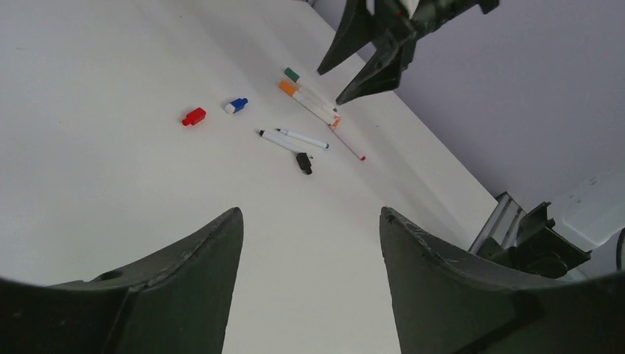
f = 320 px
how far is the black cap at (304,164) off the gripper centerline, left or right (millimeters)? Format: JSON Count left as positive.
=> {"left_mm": 11}
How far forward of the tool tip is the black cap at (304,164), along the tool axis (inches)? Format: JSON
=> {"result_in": 8.7}
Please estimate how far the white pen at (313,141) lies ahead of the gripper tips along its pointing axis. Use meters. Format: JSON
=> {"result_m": 0.281}
